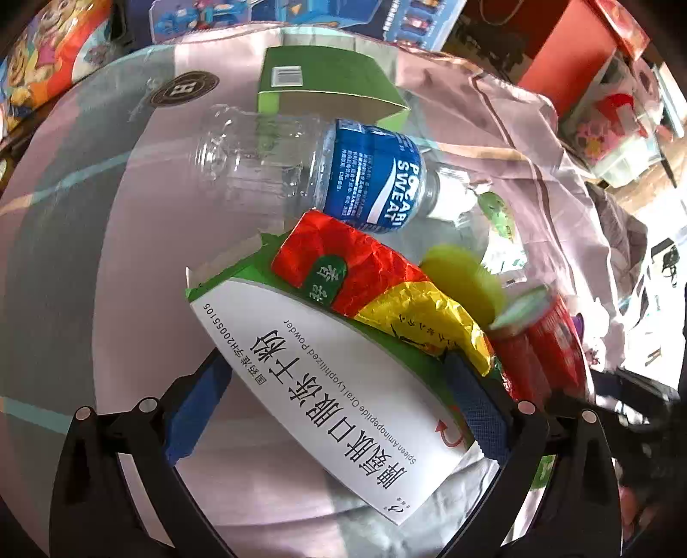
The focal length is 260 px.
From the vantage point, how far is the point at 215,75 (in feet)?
0.710

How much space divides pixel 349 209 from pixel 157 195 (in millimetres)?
137

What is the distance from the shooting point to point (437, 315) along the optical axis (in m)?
0.099

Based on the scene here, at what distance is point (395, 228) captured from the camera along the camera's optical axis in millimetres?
139

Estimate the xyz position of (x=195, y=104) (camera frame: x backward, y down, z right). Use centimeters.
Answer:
(-19.0, -17.0, -13.7)

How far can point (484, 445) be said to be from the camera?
6.8 centimetres

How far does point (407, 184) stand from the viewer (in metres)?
0.121

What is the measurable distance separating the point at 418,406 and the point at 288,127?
14.1 centimetres

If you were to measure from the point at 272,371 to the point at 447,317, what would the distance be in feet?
0.233

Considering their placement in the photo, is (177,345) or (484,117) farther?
(484,117)

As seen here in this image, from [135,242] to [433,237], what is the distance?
206 millimetres

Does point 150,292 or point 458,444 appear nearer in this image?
point 458,444

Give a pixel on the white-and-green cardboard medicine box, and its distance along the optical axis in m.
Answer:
(326, 386), 0.092 m

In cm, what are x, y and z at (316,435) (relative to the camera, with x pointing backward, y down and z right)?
(-8.5, 5.8, -0.7)

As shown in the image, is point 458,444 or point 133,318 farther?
point 133,318

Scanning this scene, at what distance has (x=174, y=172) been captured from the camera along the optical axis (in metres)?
0.157

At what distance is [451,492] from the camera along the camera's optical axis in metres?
0.117

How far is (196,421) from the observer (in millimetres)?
73
